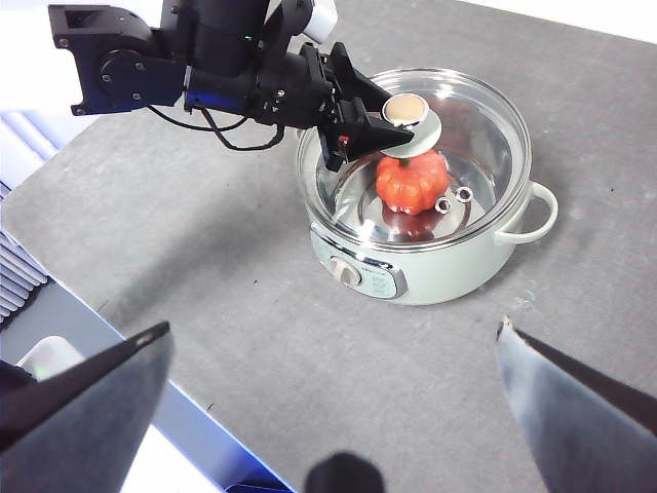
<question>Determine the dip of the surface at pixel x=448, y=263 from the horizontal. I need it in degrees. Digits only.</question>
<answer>88</answer>
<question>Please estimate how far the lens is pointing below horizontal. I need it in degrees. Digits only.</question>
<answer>56</answer>
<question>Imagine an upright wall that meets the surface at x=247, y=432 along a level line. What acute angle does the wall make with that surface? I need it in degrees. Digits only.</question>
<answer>90</answer>
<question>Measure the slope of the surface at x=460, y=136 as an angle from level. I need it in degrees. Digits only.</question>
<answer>79</answer>
